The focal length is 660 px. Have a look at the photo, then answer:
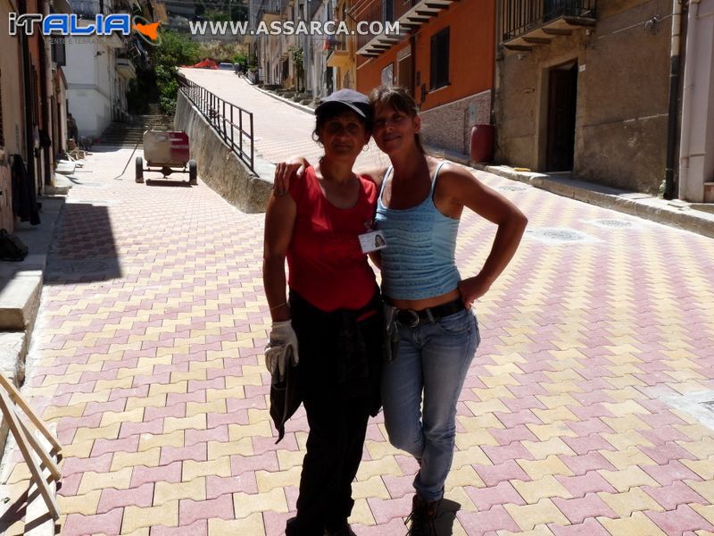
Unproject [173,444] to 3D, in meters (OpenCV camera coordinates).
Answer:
(-0.92, 0.88, 3.30)

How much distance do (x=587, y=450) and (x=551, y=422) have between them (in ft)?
1.12

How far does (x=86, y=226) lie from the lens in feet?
30.9

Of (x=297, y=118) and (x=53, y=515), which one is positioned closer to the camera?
(x=53, y=515)

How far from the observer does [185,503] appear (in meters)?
2.79

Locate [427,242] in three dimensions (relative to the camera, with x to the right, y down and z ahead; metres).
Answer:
(0.25, -0.09, 2.33)

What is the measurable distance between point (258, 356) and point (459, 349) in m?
2.42

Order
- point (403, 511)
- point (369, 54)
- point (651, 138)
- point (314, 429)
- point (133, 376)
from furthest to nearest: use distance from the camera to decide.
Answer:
point (369, 54) > point (651, 138) > point (133, 376) > point (403, 511) > point (314, 429)

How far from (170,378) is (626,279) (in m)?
4.64

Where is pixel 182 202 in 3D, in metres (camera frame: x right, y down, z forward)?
(-3.44, -1.29, 12.98)

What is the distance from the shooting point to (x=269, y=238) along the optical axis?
217 cm

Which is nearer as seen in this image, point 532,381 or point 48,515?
point 48,515

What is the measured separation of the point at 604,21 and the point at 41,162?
10624 mm

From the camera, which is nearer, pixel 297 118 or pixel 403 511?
pixel 403 511

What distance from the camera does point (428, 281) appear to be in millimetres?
2363

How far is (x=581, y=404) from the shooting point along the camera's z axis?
3828mm

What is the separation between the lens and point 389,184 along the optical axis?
2.46m

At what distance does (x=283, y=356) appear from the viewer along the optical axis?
2.19 metres

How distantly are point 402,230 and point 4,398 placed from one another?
1.79 m

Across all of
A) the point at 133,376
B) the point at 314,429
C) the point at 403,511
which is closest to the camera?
the point at 314,429

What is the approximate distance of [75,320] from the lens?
206 inches

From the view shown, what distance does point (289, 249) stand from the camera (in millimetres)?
2242

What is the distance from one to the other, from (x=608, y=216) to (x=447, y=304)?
887 centimetres
